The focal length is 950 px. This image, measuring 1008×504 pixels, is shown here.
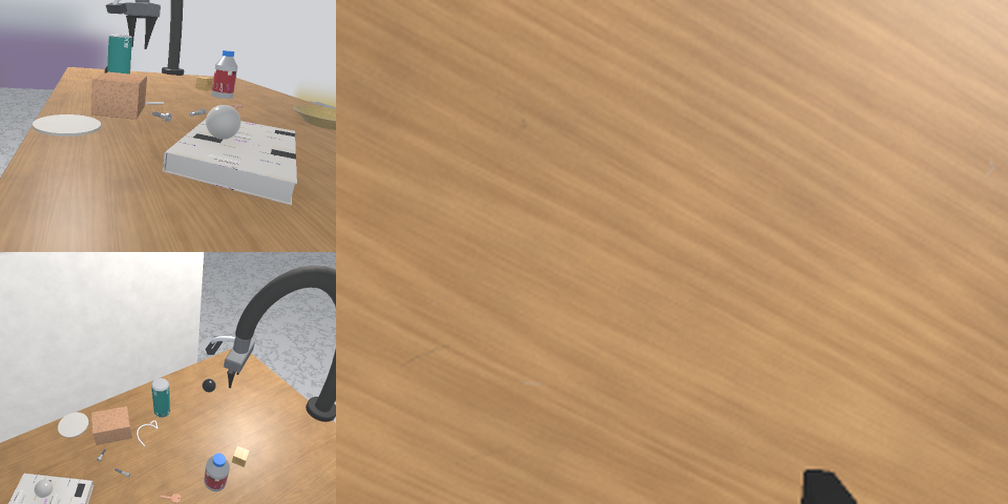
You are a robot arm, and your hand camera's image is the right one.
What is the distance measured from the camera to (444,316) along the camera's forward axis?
0.213 metres

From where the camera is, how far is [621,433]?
0.751 ft

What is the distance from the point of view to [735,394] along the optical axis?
8.90 inches

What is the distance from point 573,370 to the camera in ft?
0.724

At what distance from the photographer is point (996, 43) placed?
193mm

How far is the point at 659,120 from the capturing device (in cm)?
19.6

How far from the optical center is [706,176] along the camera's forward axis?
0.202m
